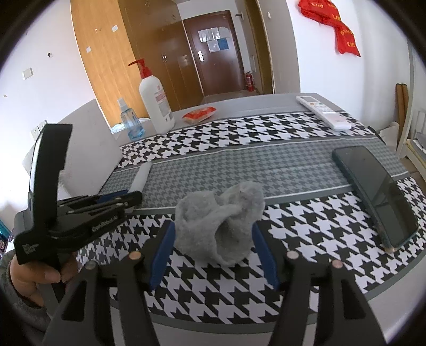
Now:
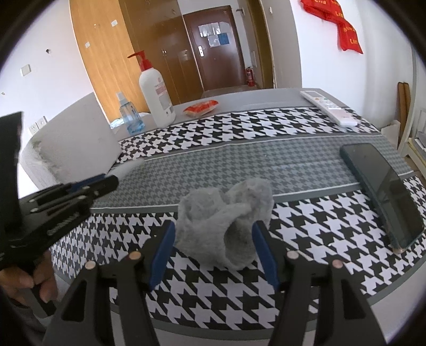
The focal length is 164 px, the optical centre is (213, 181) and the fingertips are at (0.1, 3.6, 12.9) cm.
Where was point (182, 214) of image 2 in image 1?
[179, 216]
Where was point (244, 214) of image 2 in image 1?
[235, 214]
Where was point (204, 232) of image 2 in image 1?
[198, 231]
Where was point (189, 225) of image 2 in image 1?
[185, 225]
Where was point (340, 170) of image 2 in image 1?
[332, 173]
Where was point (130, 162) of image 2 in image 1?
[131, 167]
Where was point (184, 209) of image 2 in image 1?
[181, 211]
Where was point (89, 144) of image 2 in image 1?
[92, 148]
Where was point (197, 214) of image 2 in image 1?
[193, 215]
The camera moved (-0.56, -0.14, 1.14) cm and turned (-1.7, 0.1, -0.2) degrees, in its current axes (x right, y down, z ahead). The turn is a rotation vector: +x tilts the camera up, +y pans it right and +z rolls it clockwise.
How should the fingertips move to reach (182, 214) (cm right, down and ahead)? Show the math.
Match in image 1: (179, 216)
Lens distortion: small
With the camera's turn undone = (179, 216) rotated by (1.7, -0.1, 0.2) degrees = (179, 211)
Shift in x = 179 - 182 = -3 px, too small to triangulate
Depth by eye ~ 14.0 cm
Right of the camera ~ -2.7 cm
Down from the camera ~ 3.0 cm
From the fingertips = (right, down, depth) - fingertips = (-2.7, 3.0, 14.0) - (0.1, 3.6, 12.9) = (-2.8, -0.6, 1.1) cm
Would the fingertips close on that exact spot? maybe
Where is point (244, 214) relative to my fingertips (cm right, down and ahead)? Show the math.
Match in image 1: (235, 214)
Lens distortion: small
With the camera's turn undone = (235, 214) rotated by (1.7, -0.1, 0.2) degrees = (234, 209)
Shift in x = 234 - 244 = -10 px
Pixels from centre = 234 - 213 = 21 px
Depth = (focal length * move right - pixels from centre * move ahead) / shift = (164 * (-0.56) - 21 * 1.14) / (-10) = (-91.84 - 23.94) / (-10) = -115.78 / (-10) = 11.6 cm
Right of the camera = (x - centre x) * depth / focal length = (244 - 213) * 11.6 / 164 = 2.2 cm
Down from the camera = (y - centre y) * depth / focal length = (214 - 181) * 11.6 / 164 = 2.3 cm
From the fingertips = (right, down, depth) - fingertips = (2.2, 2.3, 11.6) - (0.1, 3.6, 12.9) = (2.1, -1.3, -1.3) cm
Would the fingertips close on that exact spot? maybe
